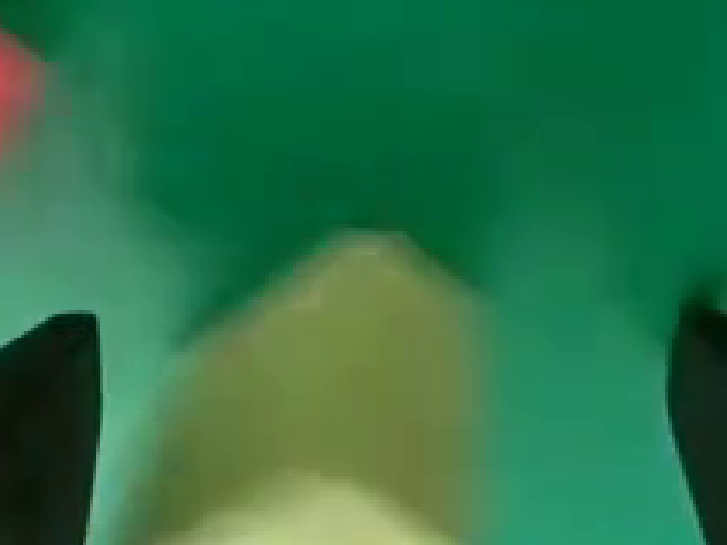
camera-to-spot at (497, 301) minus camera-to-yellow block at (318, 443)?
-> 0.9 in
camera-to-spot at (267, 236) minus camera-to-spot at (32, 432)?
A: 0.7 in
B: 0.4 in
C: 1.1 in
D: 1.8 in
-> C: 1.1 in
camera-to-spot at (118, 463) minus camera-to-spot at (67, 43)?
A: 3.7 in
B: 1.5 in
C: 2.3 in
-> B: 1.5 in
depth of the spot at (701, 119)
A: 1.7 in
B: 0.4 in
C: 0.8 in
D: 3.7 in
-> D: 3.7 in
how far the spot at (118, 463) from the yellow block at (318, 443)
A: 3.6 in
B: 1.3 in
C: 2.1 in
D: 6.2 in
-> C: 2.1 in
Depth to the spot at (198, 139), please.
A: 6.2 in
B: 4.1 in
C: 2.7 in
-> B: 4.1 in
